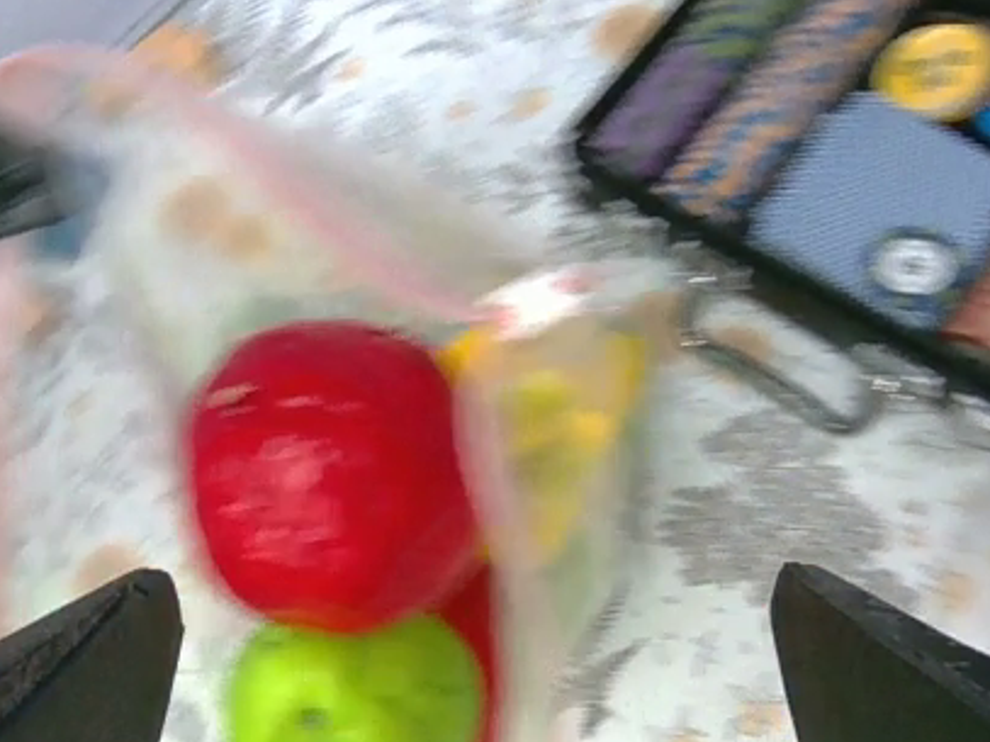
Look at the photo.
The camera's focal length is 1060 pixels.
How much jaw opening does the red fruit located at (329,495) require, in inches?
about 2.4 in

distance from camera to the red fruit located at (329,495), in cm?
about 22.4 cm

